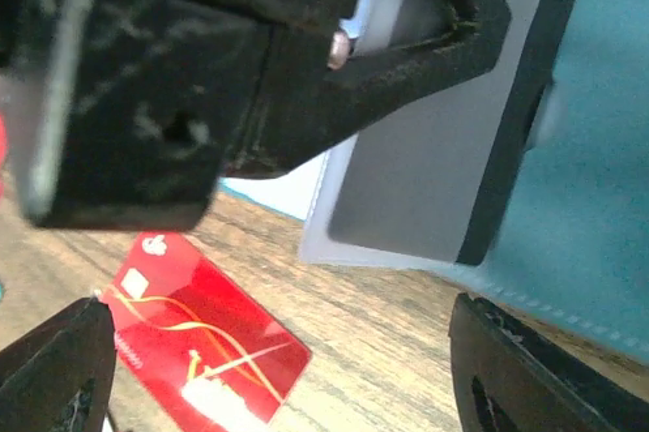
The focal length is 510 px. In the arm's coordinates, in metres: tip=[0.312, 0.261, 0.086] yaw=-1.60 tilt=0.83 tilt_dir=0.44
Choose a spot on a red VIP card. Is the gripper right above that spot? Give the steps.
Red VIP card: at (201, 345)
Going straight down, the gripper lands at: (384, 316)
Offset right in the picture ~ -0.067 m
Offset up in the picture ~ -0.011 m
Picture right, in the arm's axes = (cos(yaw), sin(yaw)) = (cos(-1.60), sin(-1.60)) = (-0.029, -1.000)
Picture up, in the arm's axes = (-sin(yaw), cos(yaw)) = (1.000, -0.029)
Move = offset right * picture right + offset up * picture up = -0.067 * (-0.029, -1.000) + (-0.011) * (1.000, -0.029) = (-0.009, 0.067) m
New position = tip + move = (0.312, 0.261) + (-0.009, 0.067) = (0.303, 0.328) m
Length of the move = sqrt((-0.009)**2 + 0.067**2) = 0.068 m
Lined up (within 0.02 m)? 0.068 >= 0.02, so no
